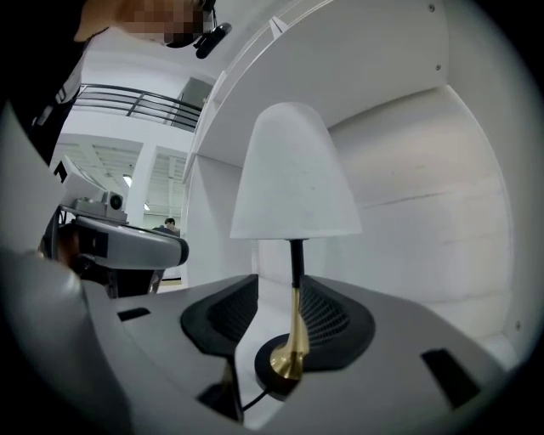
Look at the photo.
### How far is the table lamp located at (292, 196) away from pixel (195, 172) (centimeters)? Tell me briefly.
The Euclidean distance from the table lamp located at (292, 196) to pixel (195, 172) measures 40.0 cm.

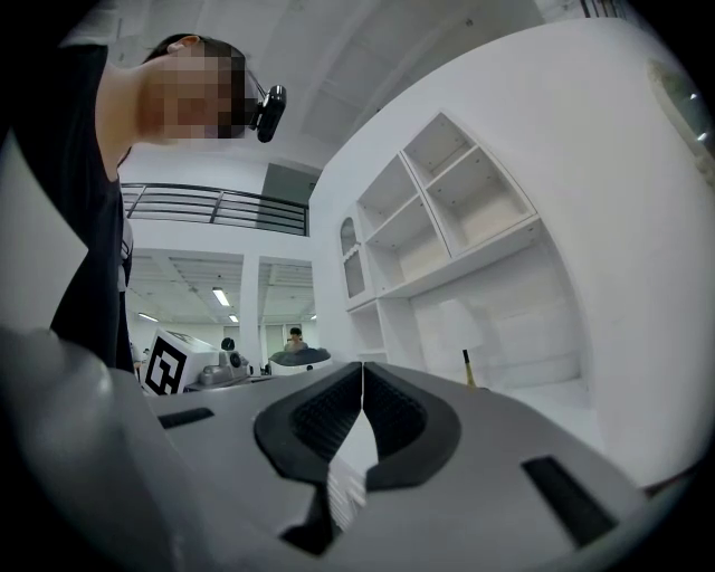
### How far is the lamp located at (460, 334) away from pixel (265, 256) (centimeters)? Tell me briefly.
The Euclidean distance from the lamp located at (460, 334) to pixel (265, 256) measures 240.7 cm.

